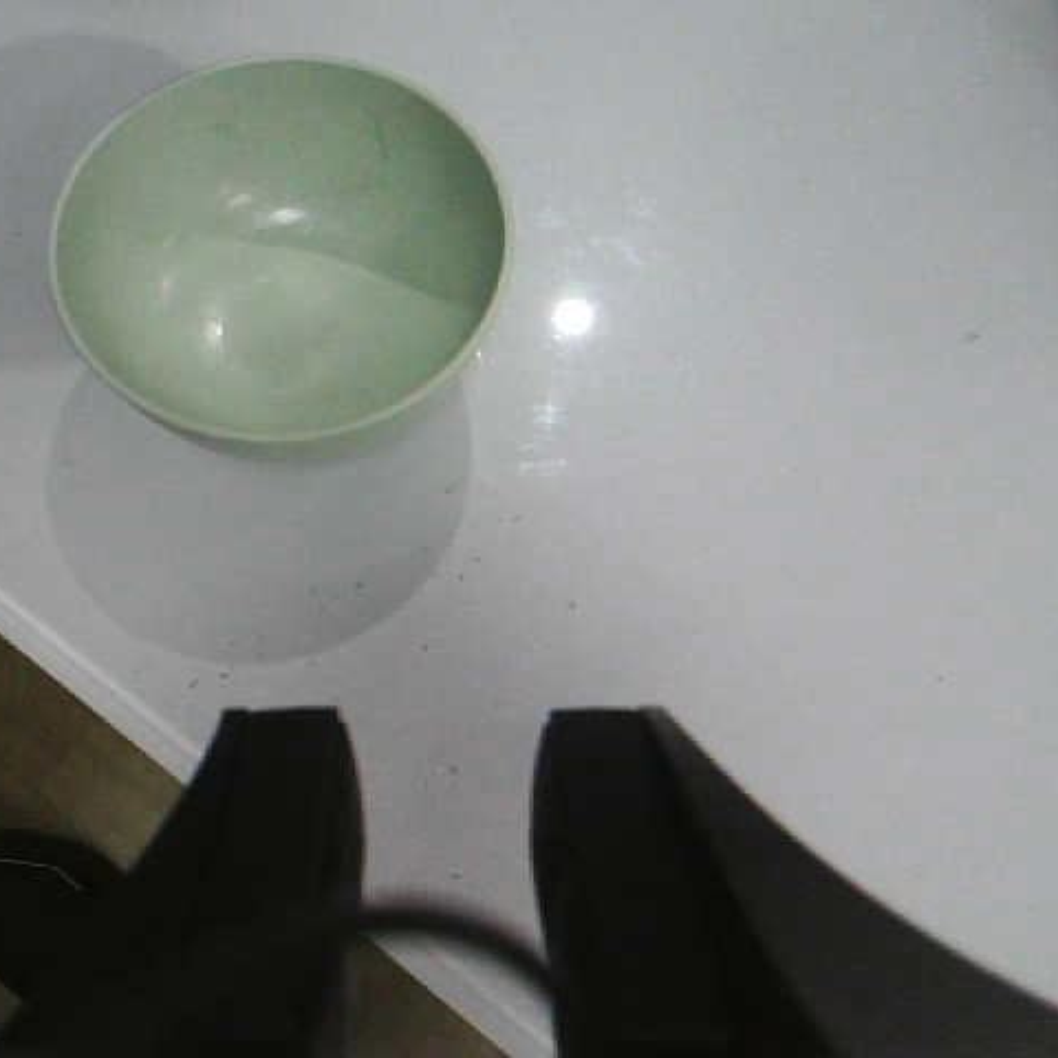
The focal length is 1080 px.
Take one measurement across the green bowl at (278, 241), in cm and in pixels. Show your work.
Actual span ≈ 12.9 cm
Opposite edges: (51, 251), (505, 251)
Span in pixels = 505 - 51 = 454 px
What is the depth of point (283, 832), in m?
0.092
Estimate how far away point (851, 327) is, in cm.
37.4
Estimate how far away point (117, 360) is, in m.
0.319
